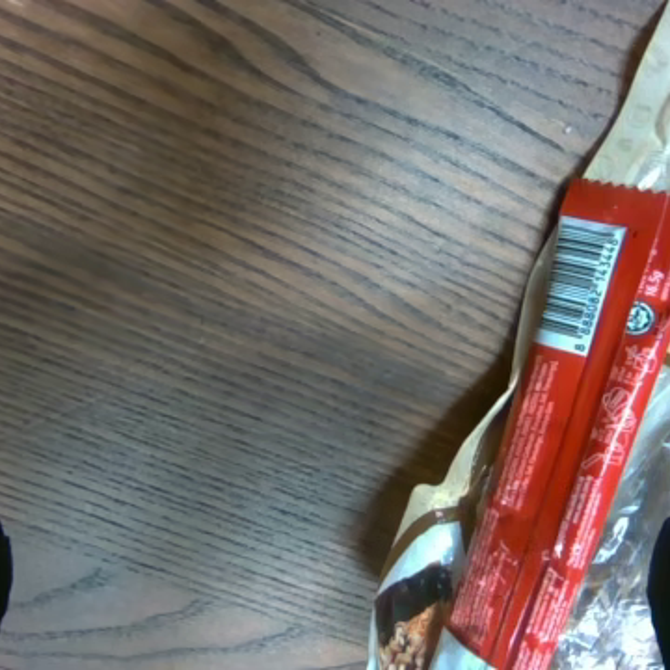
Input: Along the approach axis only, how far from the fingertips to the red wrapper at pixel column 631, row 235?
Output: 69 mm.
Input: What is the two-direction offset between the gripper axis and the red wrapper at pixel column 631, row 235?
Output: Right by 75 mm, up by 31 mm.
